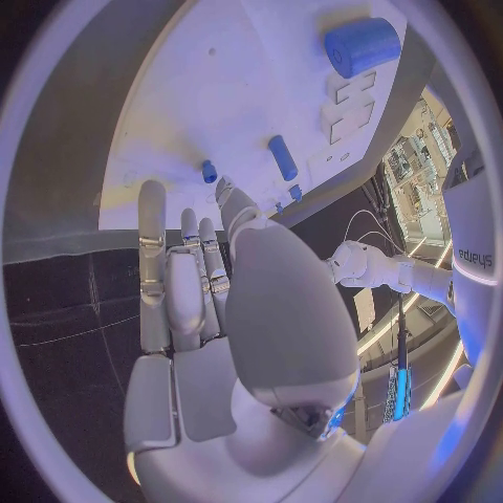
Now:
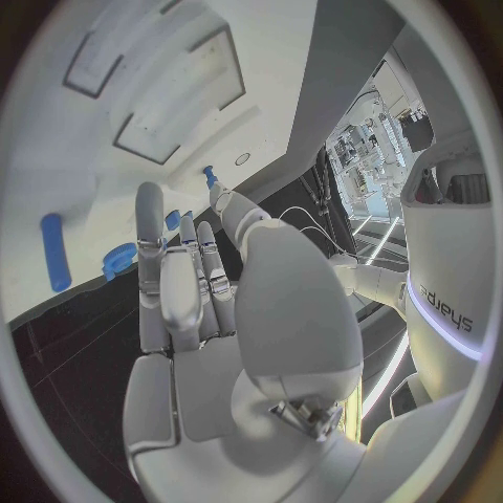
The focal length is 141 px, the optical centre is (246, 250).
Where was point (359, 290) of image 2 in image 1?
[415, 288]
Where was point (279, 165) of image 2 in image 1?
[355, 168]
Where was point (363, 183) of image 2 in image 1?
[417, 200]
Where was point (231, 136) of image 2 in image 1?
[347, 140]
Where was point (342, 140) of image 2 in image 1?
[395, 153]
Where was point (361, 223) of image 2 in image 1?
[415, 246]
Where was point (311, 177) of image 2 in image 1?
[371, 187]
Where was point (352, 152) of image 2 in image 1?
[406, 166]
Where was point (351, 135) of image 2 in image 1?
[403, 148]
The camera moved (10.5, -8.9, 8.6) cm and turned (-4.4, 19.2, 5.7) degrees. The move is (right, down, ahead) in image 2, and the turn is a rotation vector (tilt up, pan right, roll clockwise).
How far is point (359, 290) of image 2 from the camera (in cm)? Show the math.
Same point in image 1: (415, 288)
Lens distortion: too large to triangulate
Estimated depth ≈ 37.8 cm
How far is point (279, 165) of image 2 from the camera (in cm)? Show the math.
Same point in image 1: (355, 168)
Lens distortion: too large to triangulate
Estimated depth ≈ 29.8 cm
